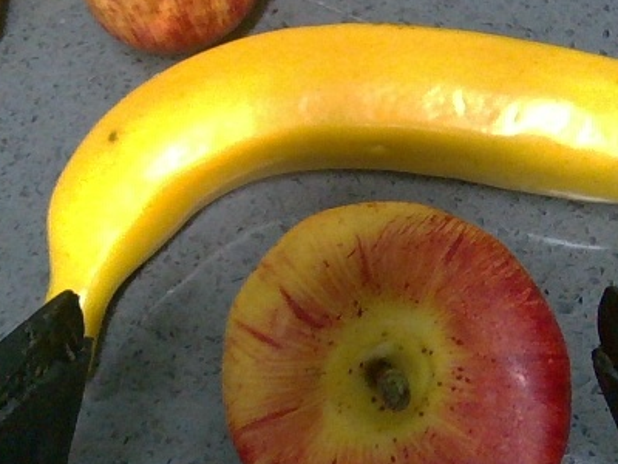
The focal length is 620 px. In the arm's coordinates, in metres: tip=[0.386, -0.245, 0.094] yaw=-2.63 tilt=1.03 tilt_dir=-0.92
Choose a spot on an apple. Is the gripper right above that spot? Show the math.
Apple: at (399, 387)
Spot straight below the gripper: (335, 313)
Offset right in the image ~ 0.010 m
Offset up in the image ~ -0.013 m
Image right, in the arm's axes = (cos(yaw), sin(yaw)) = (cos(-2.63), sin(-2.63)) = (-0.872, -0.490)
Image up, in the arm's axes = (-sin(yaw), cos(yaw)) = (0.490, -0.872)
Move = offset right * image right + offset up * image up = 0.010 * (-0.872, -0.490) + (-0.013) * (0.490, -0.872) = (-0.015, 0.006) m
Goal = tip + move = (0.386, -0.245) + (-0.015, 0.006) = (0.371, -0.239) m
Distance to move = sqrt((-0.015)**2 + 0.006**2) = 0.016 m
Lined up (within 0.02 m)? 0.016 < 0.02, so yes
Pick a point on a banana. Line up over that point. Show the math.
Banana: at (501, 112)
Spot straight below the gripper: (335, 313)
Offset right in the image ~ 0.039 m
Offset up in the image ~ 0.054 m
Image right, in the arm's axes = (cos(yaw), sin(yaw)) = (cos(-2.63), sin(-2.63)) = (-0.872, -0.490)
Image up, in the arm's axes = (-sin(yaw), cos(yaw)) = (0.490, -0.872)
Move = offset right * image right + offset up * image up = 0.039 * (-0.872, -0.490) + 0.054 * (0.490, -0.872) = (-0.008, -0.066) m
Goal = tip + move = (0.386, -0.245) + (-0.008, -0.066) = (0.378, -0.311) m
Distance to move = sqrt((-0.008)**2 + (-0.066)**2) = 0.066 m
Lined up before moving (within 0.02 m)? 0.066 >= 0.02, so no
